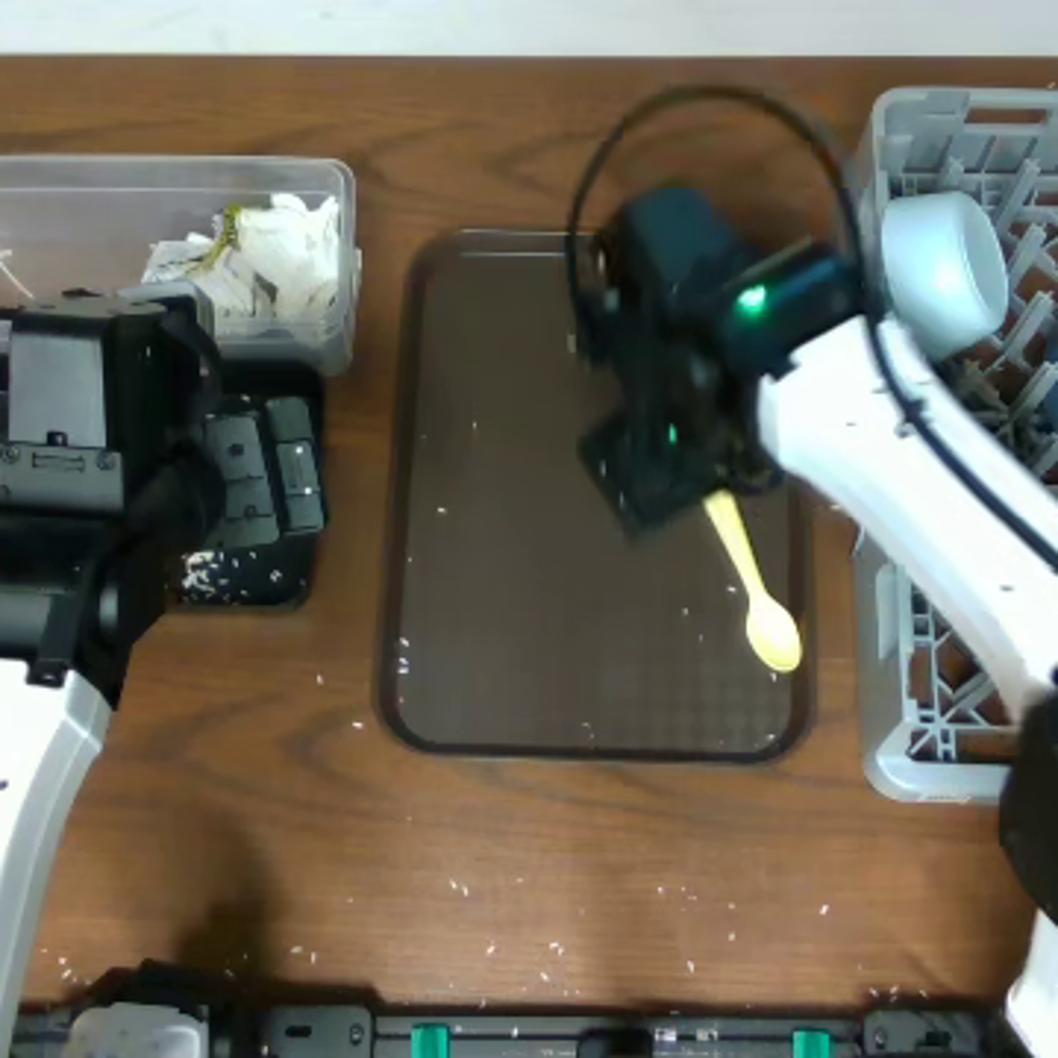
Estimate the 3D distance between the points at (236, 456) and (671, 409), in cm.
22.5
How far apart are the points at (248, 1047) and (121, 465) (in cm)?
37.4
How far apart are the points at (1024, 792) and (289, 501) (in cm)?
36.6
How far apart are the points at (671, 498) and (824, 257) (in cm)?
19.2
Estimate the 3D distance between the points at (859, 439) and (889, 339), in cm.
5.2
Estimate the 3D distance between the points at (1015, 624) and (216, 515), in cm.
36.7
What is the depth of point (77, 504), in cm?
52.3
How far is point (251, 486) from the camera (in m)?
0.65
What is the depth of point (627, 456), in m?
0.74
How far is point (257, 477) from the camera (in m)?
0.64
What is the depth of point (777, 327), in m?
0.57
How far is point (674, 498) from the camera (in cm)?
74.1
